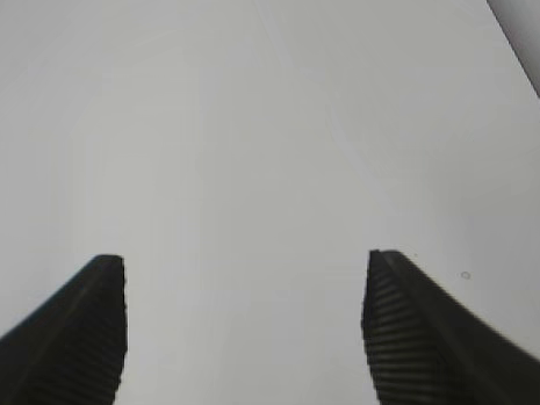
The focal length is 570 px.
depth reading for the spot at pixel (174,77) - 536 mm
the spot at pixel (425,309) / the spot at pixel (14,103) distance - 488 mm
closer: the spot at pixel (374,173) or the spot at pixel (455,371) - the spot at pixel (455,371)
